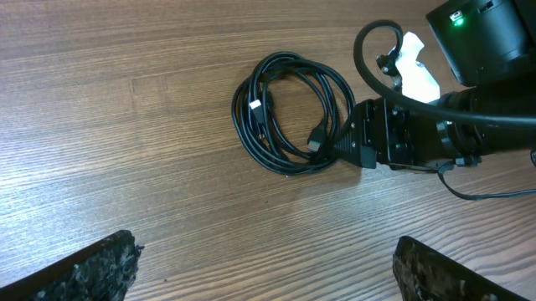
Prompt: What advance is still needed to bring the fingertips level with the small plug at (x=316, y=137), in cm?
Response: 24.1 cm.

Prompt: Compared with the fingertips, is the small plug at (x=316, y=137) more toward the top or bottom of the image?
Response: The small plug at (x=316, y=137) is closer to the top edge than the fingertips.

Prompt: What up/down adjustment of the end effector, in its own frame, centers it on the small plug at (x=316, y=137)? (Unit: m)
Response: In the gripper frame, the vertical correction needed to align with the small plug at (x=316, y=137) is 0.062 m down.

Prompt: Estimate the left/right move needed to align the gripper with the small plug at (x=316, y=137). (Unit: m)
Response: 0.061 m right to line up with the small plug at (x=316, y=137).

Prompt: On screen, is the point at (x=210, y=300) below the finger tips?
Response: Yes.

